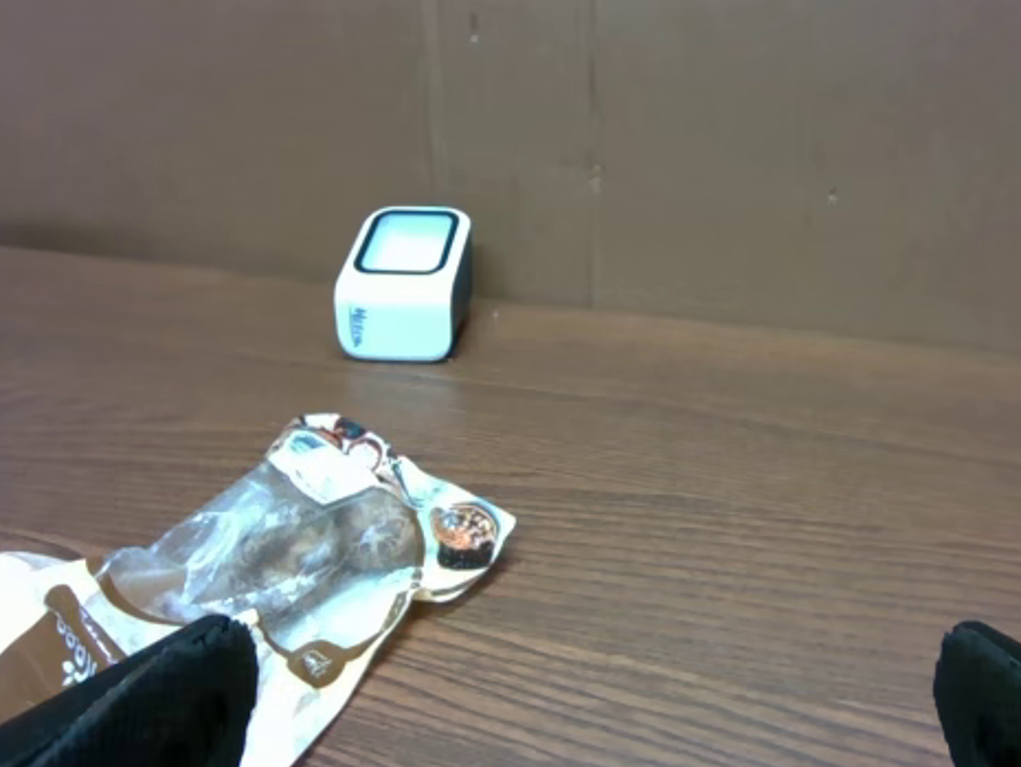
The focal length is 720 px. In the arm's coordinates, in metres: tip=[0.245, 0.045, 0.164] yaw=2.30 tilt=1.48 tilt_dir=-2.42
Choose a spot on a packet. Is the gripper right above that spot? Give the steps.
Packet: pixel (339, 537)
Spot straight below the gripper: below the picture
Gap right in the picture ≈ -0.117 m
Gap up in the picture ≈ 0.185 m
Picture right, in the arm's axes = (cos(yaw), sin(yaw)) = (cos(2.30), sin(2.30)) = (-0.666, 0.746)
Picture up, in the arm's axes = (-sin(yaw), cos(yaw)) = (-0.746, -0.666)
Move = gap right × picture right + gap up × picture up = -0.117 × (-0.666, 0.746) + 0.185 × (-0.746, -0.666) = (-0.060, -0.210) m
Goal = tip + move = (0.245, 0.045) + (-0.060, -0.210) = (0.185, -0.165) m
Distance to move = √((-0.060)² + (-0.210)²) = 0.218 m
Lined up (within 0.02 m)? 0.218 ≥ 0.02, so no
